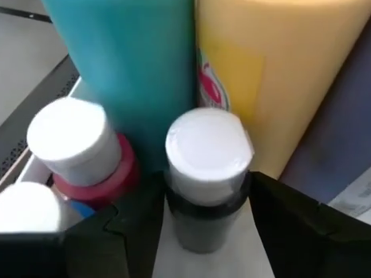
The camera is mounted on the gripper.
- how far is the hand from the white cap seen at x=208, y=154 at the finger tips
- around 3.7 cm
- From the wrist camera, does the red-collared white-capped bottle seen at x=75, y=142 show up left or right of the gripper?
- left
